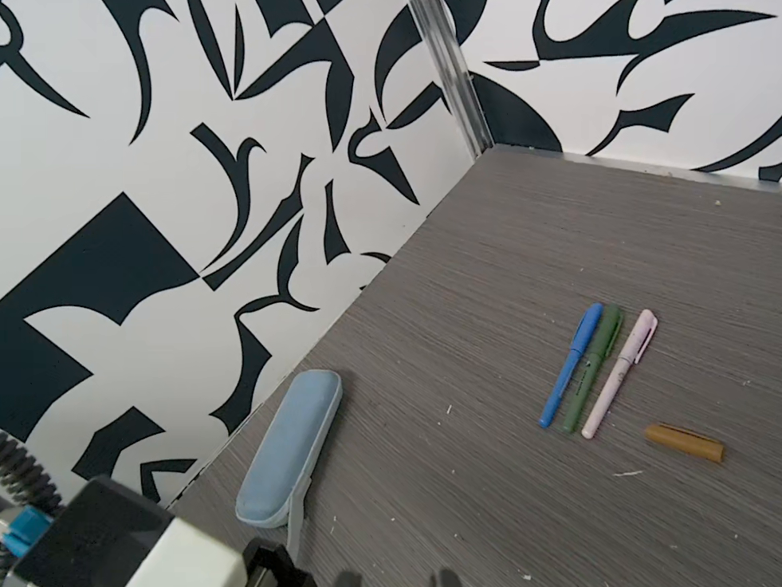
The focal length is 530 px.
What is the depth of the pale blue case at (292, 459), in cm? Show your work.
Real size ≈ 7.2 cm
Endpoints: (257, 449), (316, 466)
Size in the image = √((316 − 257)² + (466 − 449)²) = 61 px
Depth = focal length × real size / size in the image = 530 × 7.2 / 61 = 62.6 cm
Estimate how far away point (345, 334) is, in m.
0.73
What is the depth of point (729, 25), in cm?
52.3
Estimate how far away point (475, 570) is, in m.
0.46
